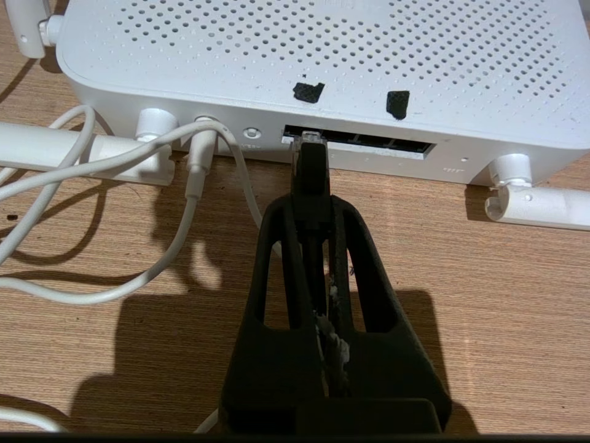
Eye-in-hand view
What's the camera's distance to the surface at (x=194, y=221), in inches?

5.8

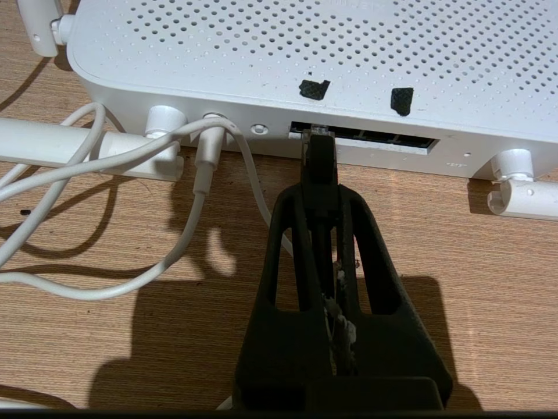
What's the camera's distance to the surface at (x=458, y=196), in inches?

6.3

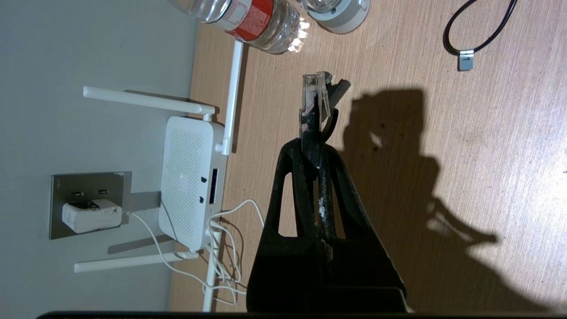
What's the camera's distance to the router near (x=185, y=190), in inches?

18.8

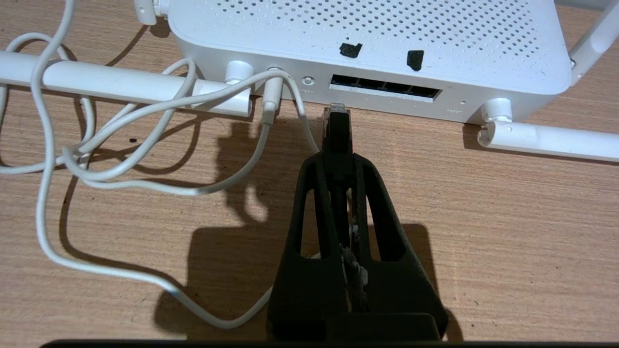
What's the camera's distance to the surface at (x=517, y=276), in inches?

6.0

